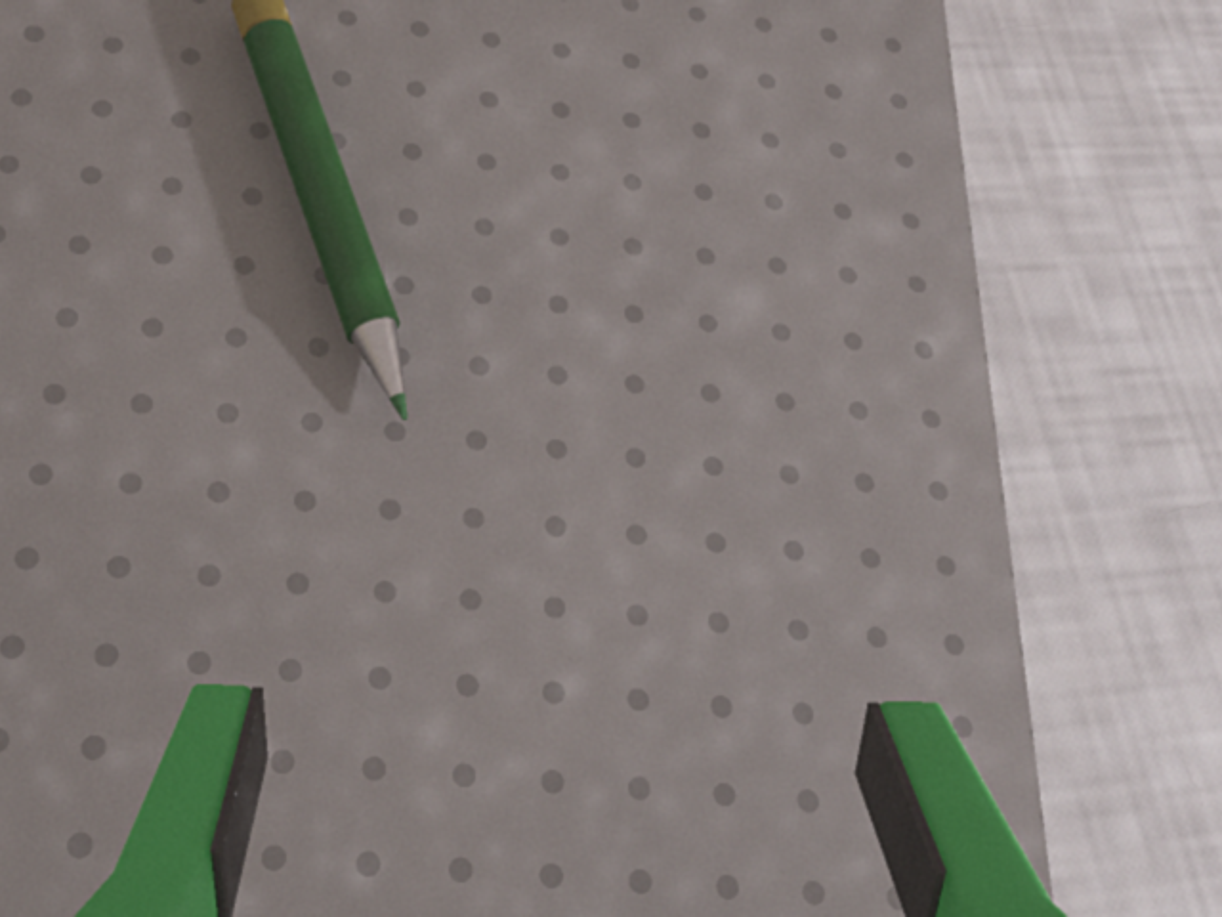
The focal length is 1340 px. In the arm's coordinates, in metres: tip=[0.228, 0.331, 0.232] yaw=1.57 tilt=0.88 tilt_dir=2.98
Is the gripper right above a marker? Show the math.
Marker: pixel (323, 191)
Going straight down, the gripper lands at: (366, 864)
Gap right in the picture: about -0.024 m
Gap up in the picture: about 0.184 m
Picture right, in the arm's axes = (cos(yaw), sin(yaw)) = (cos(1.57), sin(1.57)) = (0.001, 1.000)
Picture up, in the arm's axes = (-sin(yaw), cos(yaw)) = (-1.000, 0.001)
Move = gap right * picture right + gap up * picture up = -0.024 * (0.001, 1.000) + 0.184 * (-1.000, 0.001) = (-0.184, -0.024) m
Target = tip + move = (0.228, 0.331) + (-0.184, -0.024) = (0.044, 0.307) m
Distance to move = sqrt((-0.184)^2 + (-0.024)^2) = 0.186 m
Lined up (within 0.02 m)? 0.186 >= 0.02, so no
